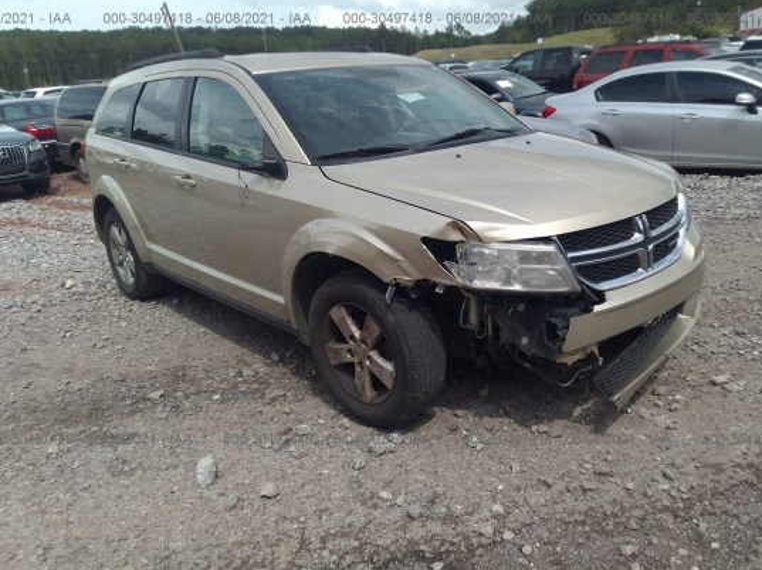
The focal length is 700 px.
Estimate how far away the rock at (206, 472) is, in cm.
327.7
